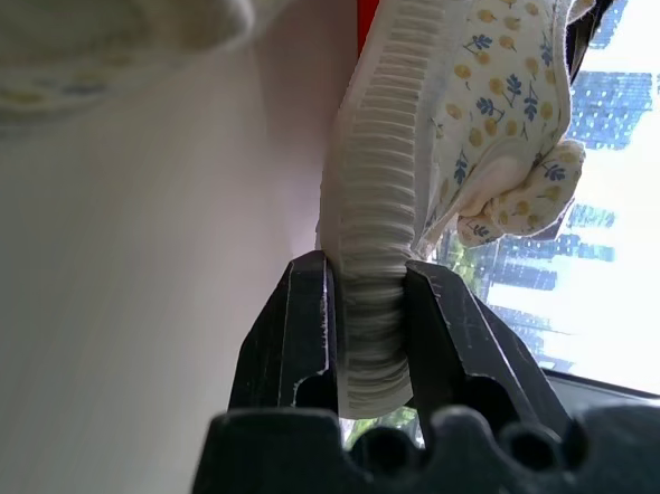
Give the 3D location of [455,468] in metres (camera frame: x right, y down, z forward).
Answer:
(0.015, 0.026, 0.051)

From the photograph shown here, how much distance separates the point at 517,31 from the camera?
0.16 m

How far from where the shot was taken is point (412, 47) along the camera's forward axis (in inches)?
4.07

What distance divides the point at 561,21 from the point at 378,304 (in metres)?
0.15

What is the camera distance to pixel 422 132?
0.337 ft

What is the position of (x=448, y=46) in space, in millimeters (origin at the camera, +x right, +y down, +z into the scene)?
(29, -50, 109)

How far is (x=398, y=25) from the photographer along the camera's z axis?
10.5cm

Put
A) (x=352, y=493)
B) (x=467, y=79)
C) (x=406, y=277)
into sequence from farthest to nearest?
(x=467, y=79) > (x=406, y=277) > (x=352, y=493)

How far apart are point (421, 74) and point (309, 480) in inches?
3.47

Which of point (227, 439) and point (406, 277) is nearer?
point (227, 439)

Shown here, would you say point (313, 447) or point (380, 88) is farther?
point (380, 88)

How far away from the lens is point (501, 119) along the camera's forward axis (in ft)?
0.51

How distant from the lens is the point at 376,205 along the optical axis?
93 mm

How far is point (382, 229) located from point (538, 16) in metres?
0.12

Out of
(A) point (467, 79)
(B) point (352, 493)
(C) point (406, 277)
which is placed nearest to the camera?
(B) point (352, 493)

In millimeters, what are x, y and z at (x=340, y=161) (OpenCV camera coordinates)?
(2, -19, 98)

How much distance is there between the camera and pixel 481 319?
7.4cm

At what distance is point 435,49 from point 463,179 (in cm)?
5.2

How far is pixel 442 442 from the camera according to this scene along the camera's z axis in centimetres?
5.5

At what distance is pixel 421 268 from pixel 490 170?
8.7 cm

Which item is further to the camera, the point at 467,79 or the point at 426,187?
the point at 467,79

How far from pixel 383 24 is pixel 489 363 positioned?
0.273 ft

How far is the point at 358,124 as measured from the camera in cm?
9.8
